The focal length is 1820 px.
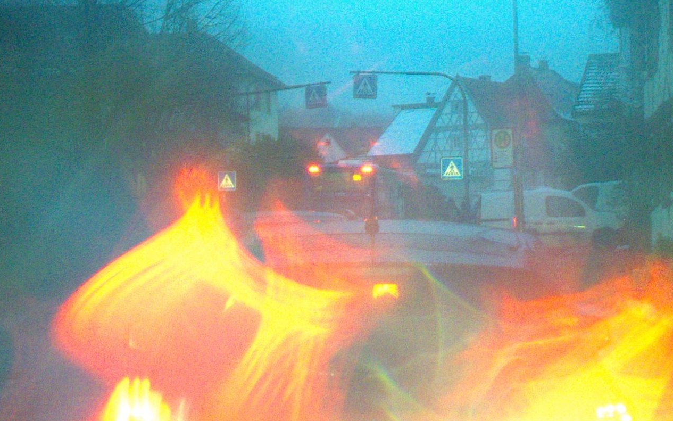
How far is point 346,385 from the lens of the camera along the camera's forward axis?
192 inches

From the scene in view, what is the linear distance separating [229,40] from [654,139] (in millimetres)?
17248

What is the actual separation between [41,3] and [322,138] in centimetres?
3965

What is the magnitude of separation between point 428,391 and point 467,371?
119 mm

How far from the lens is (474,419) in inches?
194

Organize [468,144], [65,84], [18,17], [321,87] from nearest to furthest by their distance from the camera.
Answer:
[18,17] < [65,84] < [468,144] < [321,87]

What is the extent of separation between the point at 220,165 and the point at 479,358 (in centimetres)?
6766

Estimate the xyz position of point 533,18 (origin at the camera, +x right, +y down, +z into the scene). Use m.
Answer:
(3.63, -3.52, 33.63)

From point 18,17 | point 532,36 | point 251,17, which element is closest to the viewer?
point 532,36

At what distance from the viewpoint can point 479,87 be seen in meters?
63.0

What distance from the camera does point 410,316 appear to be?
506 cm

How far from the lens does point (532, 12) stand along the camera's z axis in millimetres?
33696

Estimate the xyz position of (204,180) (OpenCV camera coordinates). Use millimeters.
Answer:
(-5227, -1173, 72514)

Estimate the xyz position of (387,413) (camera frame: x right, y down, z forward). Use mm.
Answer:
(136, 538, 4870)

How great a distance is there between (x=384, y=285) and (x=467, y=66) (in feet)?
191

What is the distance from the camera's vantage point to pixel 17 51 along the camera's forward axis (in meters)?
37.7

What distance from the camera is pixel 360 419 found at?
16.0 ft

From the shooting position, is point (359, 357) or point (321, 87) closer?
point (359, 357)

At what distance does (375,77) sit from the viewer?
2497 inches

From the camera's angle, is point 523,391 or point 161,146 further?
point 161,146

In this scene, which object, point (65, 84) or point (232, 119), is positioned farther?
point (232, 119)

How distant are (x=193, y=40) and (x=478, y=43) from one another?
57.5ft

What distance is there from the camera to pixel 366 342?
4979mm
